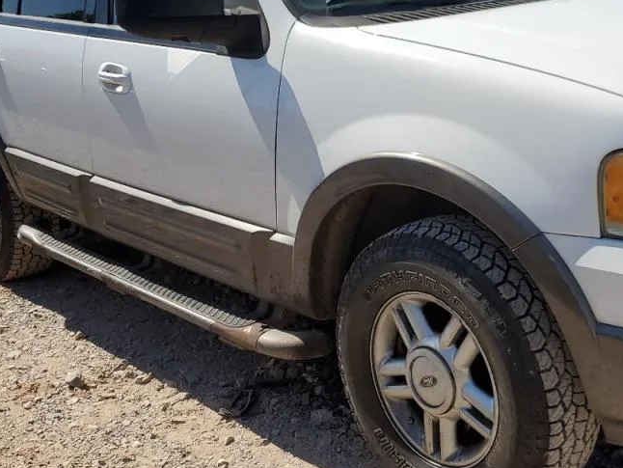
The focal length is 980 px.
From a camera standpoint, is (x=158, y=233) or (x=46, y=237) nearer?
(x=158, y=233)

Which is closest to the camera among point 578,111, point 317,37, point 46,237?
point 578,111

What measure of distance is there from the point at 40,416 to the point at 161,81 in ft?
4.62

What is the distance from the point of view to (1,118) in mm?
4845

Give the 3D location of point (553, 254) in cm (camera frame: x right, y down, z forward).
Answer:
(61, 5, 244)

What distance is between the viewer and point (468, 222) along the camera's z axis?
9.08ft

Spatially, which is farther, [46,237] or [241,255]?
[46,237]

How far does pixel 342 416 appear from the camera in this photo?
3749 millimetres

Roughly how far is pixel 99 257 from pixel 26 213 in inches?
30.5

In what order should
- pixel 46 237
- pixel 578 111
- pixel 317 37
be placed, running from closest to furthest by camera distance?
pixel 578 111
pixel 317 37
pixel 46 237

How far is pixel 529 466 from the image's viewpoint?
2652mm

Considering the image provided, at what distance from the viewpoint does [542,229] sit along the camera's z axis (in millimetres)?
2453

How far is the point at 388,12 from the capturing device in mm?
3210

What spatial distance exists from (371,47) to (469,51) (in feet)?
1.09

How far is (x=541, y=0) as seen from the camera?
130 inches

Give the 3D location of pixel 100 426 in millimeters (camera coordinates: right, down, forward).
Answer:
(-788, 726, 3906)

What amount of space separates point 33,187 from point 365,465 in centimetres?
220

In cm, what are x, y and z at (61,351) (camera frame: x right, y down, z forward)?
(-112, 52, 464)

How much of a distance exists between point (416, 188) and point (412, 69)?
13.9 inches

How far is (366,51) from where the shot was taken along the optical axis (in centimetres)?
291

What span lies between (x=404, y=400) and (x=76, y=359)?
198 cm

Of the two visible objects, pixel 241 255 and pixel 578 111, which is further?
pixel 241 255

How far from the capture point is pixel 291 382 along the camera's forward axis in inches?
160
